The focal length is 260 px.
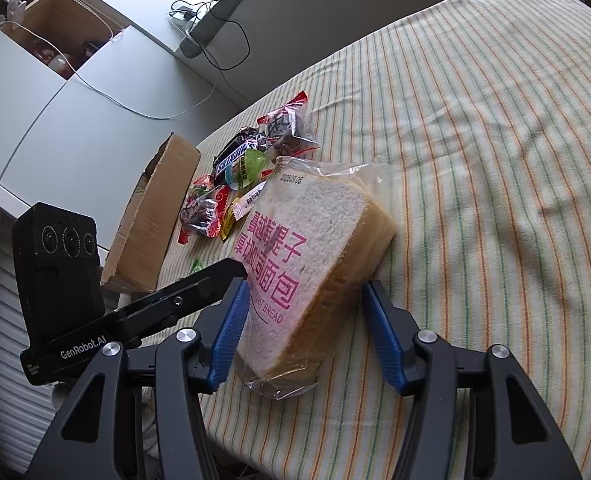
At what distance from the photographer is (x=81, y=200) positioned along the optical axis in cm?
43.9

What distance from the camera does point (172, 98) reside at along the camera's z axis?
2.100ft

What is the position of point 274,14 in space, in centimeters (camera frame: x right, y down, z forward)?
(-6.0, -57.6, 49.2)

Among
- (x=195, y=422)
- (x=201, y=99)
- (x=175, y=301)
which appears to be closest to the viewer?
(x=195, y=422)

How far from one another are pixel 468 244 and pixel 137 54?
0.896 m

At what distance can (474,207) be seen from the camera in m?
0.102

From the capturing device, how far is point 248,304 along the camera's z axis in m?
0.117

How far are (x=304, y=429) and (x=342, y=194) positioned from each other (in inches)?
4.74

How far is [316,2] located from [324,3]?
0.067ft

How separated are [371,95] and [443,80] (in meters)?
0.063

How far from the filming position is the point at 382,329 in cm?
8.8

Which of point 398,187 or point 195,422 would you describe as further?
point 398,187

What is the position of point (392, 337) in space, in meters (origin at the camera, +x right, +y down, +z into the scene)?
(0.031, 0.033, 0.079)

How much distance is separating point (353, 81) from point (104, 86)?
2.190ft

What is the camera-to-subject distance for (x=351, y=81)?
8.46 inches

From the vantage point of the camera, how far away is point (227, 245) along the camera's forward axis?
0.234 m

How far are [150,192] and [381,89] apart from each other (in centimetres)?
31.3

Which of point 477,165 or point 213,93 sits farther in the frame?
point 213,93

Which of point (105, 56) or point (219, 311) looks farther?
point (105, 56)

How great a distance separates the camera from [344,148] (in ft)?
0.605

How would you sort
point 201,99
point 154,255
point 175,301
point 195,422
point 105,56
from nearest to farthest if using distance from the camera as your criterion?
1. point 195,422
2. point 175,301
3. point 154,255
4. point 105,56
5. point 201,99

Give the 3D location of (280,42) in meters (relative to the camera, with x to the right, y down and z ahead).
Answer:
(-0.047, -0.537, 0.571)

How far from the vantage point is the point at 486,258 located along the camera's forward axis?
9.1 cm
